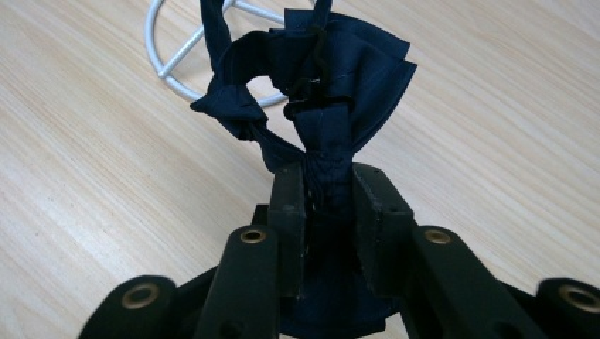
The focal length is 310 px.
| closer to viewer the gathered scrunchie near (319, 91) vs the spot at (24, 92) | The gathered scrunchie near (319, 91). |
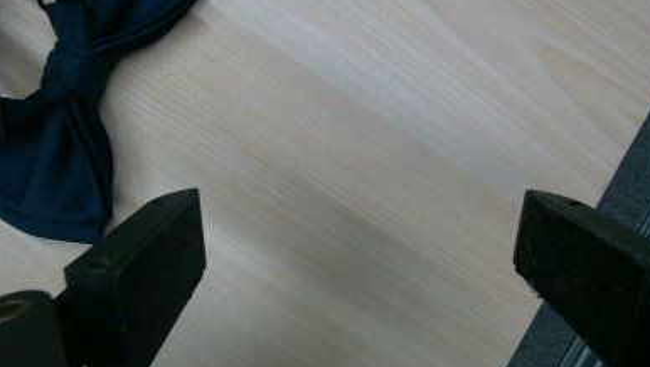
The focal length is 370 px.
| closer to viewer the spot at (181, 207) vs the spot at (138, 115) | The spot at (181, 207). |
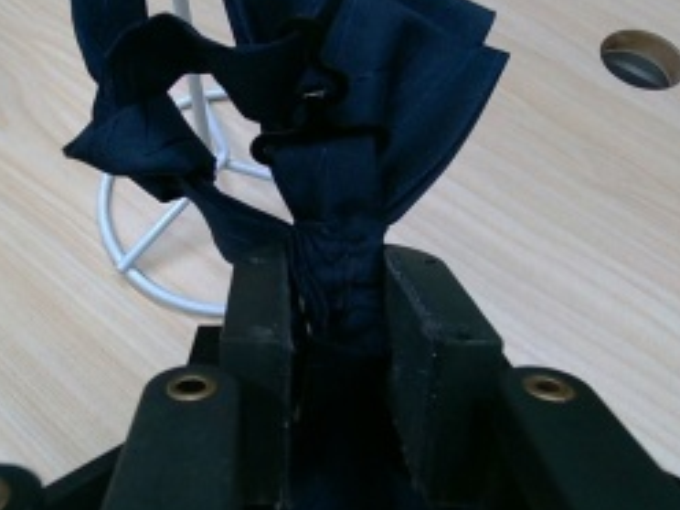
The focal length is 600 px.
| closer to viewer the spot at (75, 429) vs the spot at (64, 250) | The spot at (75, 429). |
